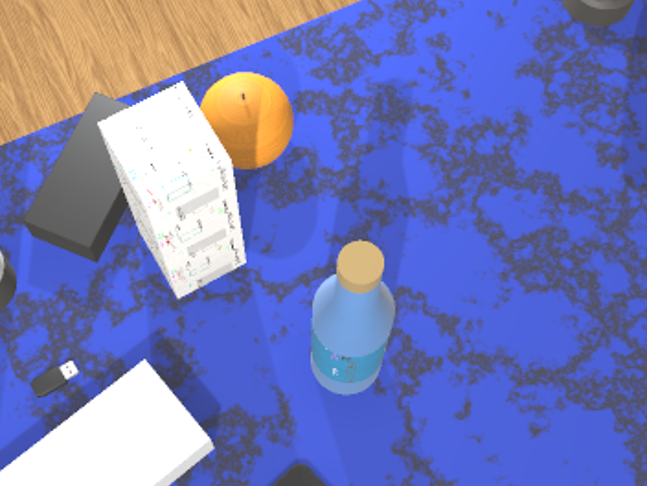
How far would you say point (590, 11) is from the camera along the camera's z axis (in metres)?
0.97

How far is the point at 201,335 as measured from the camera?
2.845ft

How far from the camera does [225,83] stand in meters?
0.88

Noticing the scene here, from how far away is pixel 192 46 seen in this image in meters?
2.04

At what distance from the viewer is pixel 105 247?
35.28 inches

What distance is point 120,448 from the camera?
0.79m
